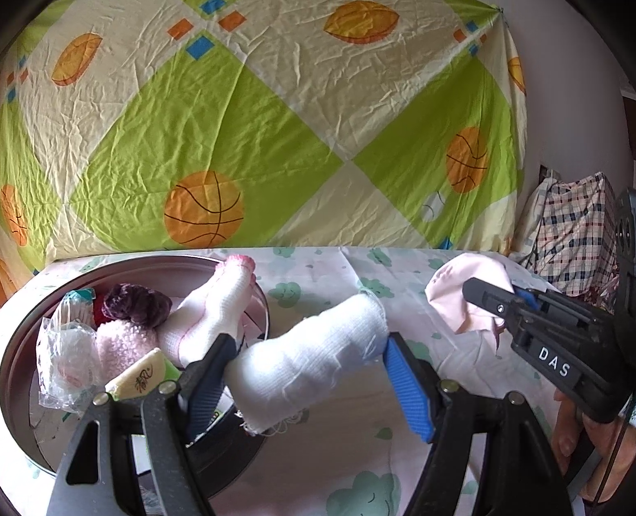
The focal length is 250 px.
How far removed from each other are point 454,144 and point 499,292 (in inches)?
17.79

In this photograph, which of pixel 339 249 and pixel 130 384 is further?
pixel 339 249

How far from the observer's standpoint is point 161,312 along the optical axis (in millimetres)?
155

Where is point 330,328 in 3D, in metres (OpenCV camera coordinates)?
(0.006, 0.030, 0.105)

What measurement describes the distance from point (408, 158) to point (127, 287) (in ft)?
1.637

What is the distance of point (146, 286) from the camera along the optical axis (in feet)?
0.861

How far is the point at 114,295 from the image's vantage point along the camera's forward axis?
0.433 feet

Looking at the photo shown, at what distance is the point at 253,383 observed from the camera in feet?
0.286

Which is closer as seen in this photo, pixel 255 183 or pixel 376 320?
pixel 376 320

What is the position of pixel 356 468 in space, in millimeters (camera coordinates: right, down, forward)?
(28, 140, 122)

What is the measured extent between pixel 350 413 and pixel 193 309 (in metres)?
0.147

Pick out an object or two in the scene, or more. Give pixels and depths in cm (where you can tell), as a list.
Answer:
- pink cuff (467, 286): 15.7 cm
- plaid bag (569, 234)
- rolled white sock (312, 356): 9.6 cm
- crumpled clear plastic bag (63, 352)
- small yellow-green packet (140, 375): 10.9 cm
- round dark tin (14, 360)

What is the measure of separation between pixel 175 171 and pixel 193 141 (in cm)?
5.8

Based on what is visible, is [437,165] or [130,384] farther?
[437,165]

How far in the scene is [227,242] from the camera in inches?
17.62

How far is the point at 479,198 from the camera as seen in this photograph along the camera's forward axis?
50.6 centimetres

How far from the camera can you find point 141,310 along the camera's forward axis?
5.58 inches

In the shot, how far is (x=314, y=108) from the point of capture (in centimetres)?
35.8
